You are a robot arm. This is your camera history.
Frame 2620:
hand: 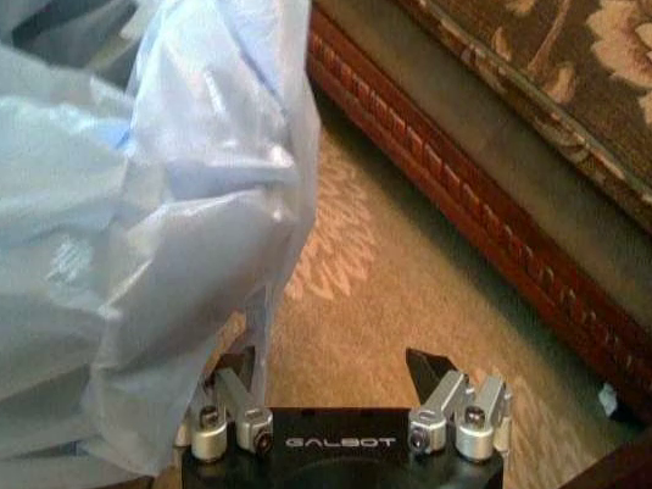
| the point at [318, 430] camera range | 13.2 cm. |
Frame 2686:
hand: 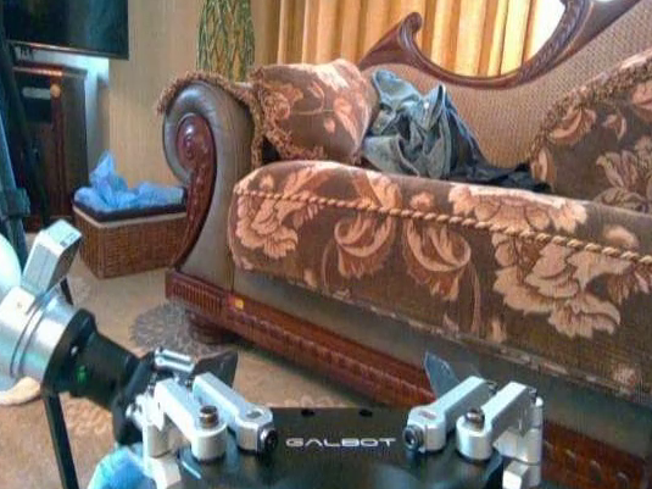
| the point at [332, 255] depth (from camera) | 87.7 cm. |
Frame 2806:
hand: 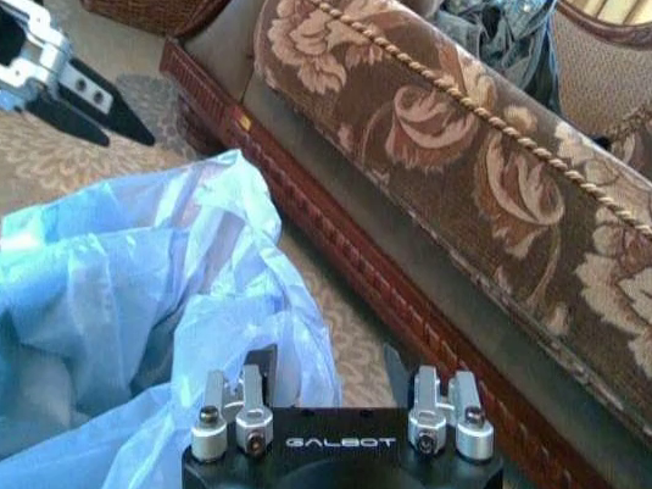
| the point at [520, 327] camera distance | 62.7 cm. |
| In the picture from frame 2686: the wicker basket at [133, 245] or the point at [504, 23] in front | The wicker basket at [133, 245]. |
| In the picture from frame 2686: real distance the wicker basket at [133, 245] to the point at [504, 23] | 192.4 cm. |
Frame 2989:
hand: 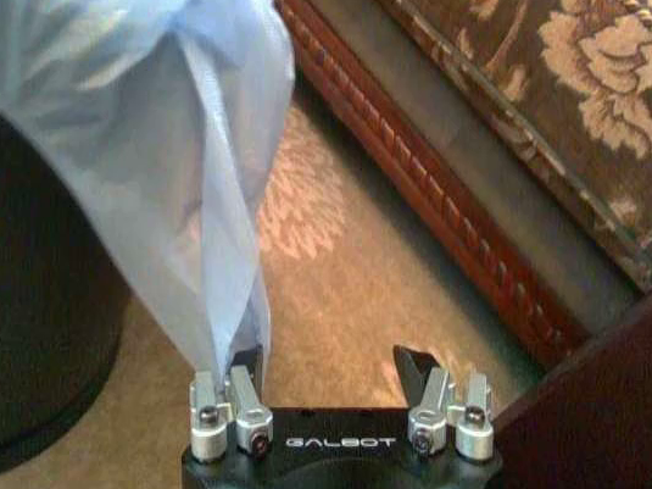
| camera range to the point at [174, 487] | 31.4 cm. |
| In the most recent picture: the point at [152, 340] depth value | 37.2 cm. |
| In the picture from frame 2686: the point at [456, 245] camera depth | 75.7 cm. |
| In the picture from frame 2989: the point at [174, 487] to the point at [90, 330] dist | 12.3 cm. |
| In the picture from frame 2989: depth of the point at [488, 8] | 55.7 cm. |
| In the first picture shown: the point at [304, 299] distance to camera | 52.0 cm. |
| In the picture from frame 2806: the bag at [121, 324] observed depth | 26.6 cm. |
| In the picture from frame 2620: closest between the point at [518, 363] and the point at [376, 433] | The point at [376, 433]. |
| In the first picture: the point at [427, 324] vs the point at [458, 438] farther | The point at [427, 324]. |
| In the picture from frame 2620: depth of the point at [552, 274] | 65.3 cm. |
